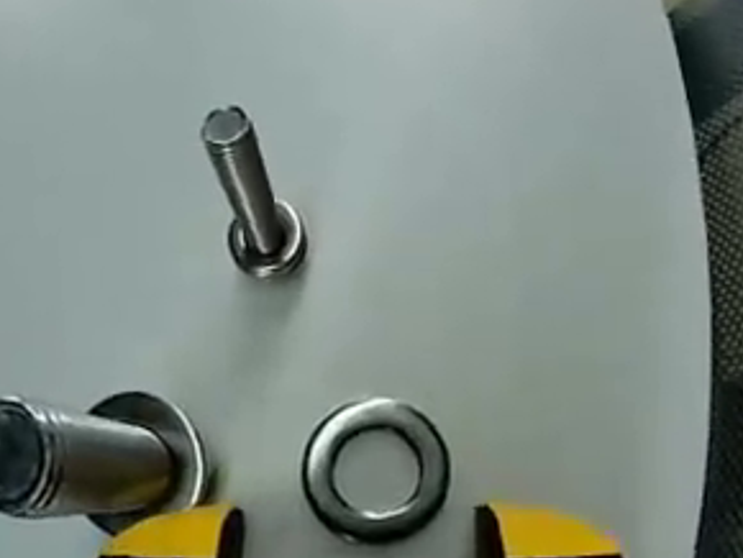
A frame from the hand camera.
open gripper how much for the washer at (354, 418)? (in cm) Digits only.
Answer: 3.6
